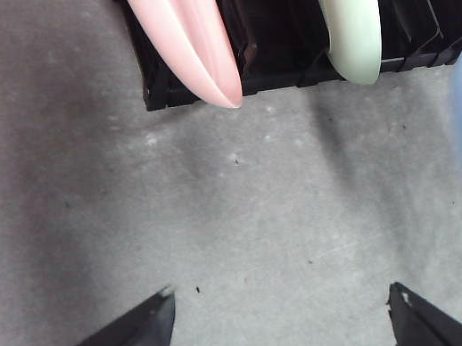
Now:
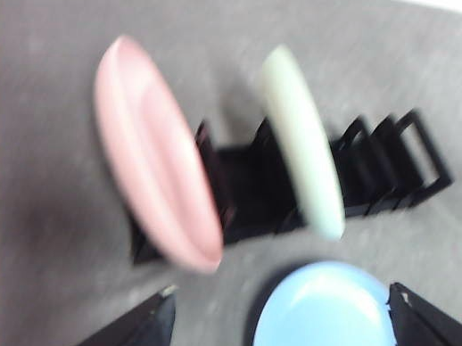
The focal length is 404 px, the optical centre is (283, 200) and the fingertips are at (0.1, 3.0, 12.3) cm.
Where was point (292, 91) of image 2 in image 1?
out of view
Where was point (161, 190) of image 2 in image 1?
[173, 5]
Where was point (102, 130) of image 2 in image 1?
out of view
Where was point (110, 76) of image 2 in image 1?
out of view
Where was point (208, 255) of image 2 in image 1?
[226, 93]
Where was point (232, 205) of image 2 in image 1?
[251, 41]
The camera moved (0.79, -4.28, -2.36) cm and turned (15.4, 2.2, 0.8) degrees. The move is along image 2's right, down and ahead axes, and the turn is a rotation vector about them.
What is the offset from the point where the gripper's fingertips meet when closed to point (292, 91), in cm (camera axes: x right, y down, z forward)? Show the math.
Match in image 1: out of view, so can't triangulate
Depth ≈ 33.9 cm
Right of the camera = (x - centre x) * depth / focal length = (292 - 283) * 33.9 / 404 = 0.8 cm
Down from the camera = (y - centre y) * depth / focal length = (91 - 200) * 33.9 / 404 = -9.1 cm
Offset = (right, down, depth) - fingertips = (0.8, -9.1, 33.9) - (0.1, 3.0, 12.3) = (0.7, -12.1, 21.6) cm
Would closing now pinch that exact spot? no
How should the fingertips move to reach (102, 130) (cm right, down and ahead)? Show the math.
Match in image 1: out of view, so can't triangulate
Depth ≈ 27.3 cm
Right of the camera = (x - centre x) * depth / focal length = (102 - 283) * 27.3 / 404 = -12.2 cm
Down from the camera = (y - centre y) * depth / focal length = (130 - 200) * 27.3 / 404 = -4.7 cm
Offset = (right, down, depth) - fingertips = (-12.2, -4.7, 27.3) - (0.1, 3.0, 12.3) = (-12.3, -7.7, 15.0) cm
Would closing now pinch that exact spot? no
